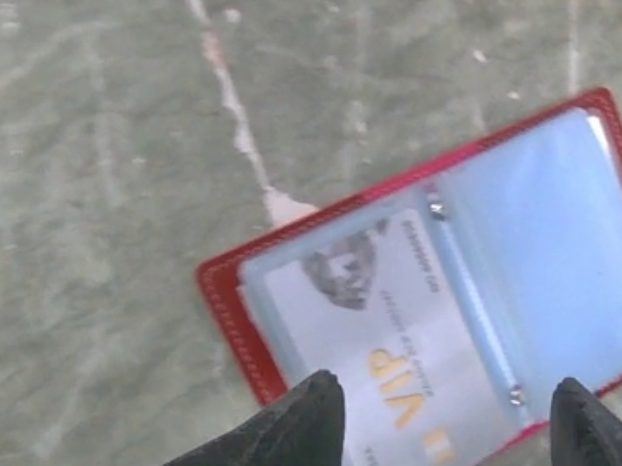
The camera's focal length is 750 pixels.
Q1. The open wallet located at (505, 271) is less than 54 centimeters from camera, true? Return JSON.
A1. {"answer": true}

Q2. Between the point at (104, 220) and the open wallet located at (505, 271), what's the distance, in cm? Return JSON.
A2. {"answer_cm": 12.4}

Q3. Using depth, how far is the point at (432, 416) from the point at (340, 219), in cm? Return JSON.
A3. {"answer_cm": 7.1}

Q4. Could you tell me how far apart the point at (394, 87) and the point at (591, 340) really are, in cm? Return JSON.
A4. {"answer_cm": 11.1}

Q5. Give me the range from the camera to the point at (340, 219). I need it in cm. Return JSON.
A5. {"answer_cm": 23.6}

